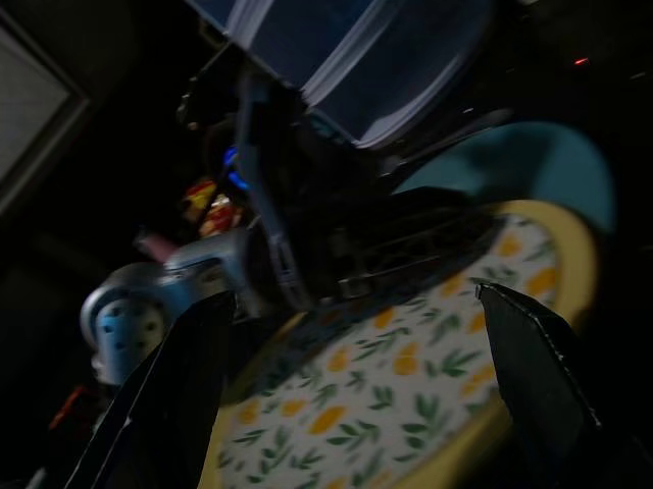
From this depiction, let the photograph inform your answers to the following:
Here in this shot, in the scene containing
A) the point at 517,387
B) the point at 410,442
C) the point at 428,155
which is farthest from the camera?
the point at 428,155

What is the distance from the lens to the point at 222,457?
8.70 inches

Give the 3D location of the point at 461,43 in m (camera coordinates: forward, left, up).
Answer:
(0.413, -0.142, 0.191)

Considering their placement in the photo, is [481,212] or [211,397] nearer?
[211,397]

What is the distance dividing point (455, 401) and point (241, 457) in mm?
128

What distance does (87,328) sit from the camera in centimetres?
25.1

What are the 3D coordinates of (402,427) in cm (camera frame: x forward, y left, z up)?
(15.7, -3.1, -7.6)

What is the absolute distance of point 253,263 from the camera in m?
0.240

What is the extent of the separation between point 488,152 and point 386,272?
102 millimetres

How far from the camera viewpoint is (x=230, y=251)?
24.1 cm

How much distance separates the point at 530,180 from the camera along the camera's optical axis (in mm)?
206

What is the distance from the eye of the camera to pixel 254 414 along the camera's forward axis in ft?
0.799

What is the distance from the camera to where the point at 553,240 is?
16.1cm

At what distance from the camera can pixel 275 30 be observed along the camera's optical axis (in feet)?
1.398

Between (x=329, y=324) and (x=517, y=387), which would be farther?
(x=329, y=324)

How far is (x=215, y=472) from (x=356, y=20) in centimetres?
41.2

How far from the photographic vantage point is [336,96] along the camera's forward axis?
46.5 centimetres

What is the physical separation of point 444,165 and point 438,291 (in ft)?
0.368

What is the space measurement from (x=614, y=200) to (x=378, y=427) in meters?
0.131

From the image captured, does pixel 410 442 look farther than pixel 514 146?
No

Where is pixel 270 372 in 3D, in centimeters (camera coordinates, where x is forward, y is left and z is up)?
(26.8, 3.4, -9.3)

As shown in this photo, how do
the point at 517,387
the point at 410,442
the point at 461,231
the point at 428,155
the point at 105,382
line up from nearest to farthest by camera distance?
the point at 517,387 < the point at 410,442 < the point at 461,231 < the point at 105,382 < the point at 428,155

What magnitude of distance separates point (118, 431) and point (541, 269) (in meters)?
0.151
